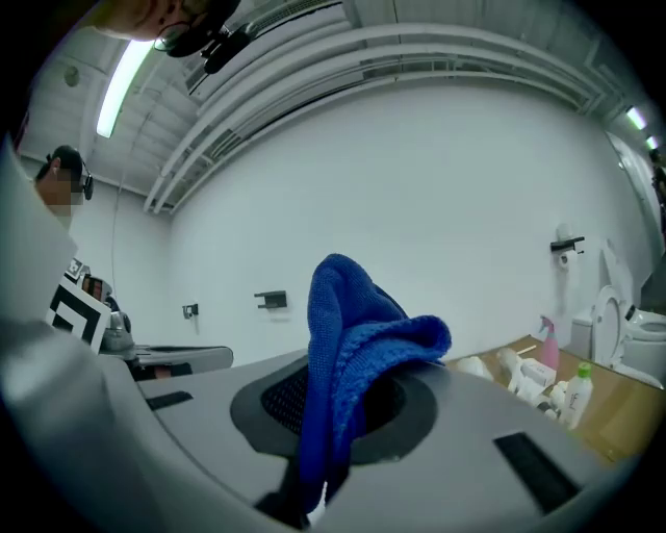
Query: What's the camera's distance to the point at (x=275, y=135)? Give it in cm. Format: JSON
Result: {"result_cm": 123.9}
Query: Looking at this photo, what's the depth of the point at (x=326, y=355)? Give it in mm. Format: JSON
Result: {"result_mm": 76}
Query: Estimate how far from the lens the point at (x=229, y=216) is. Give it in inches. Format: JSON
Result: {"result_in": 50.4}
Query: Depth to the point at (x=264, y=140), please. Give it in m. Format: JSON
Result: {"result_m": 1.286}
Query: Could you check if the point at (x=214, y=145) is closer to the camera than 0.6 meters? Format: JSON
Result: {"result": false}
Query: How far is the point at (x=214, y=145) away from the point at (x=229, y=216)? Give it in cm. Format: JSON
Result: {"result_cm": 95.8}
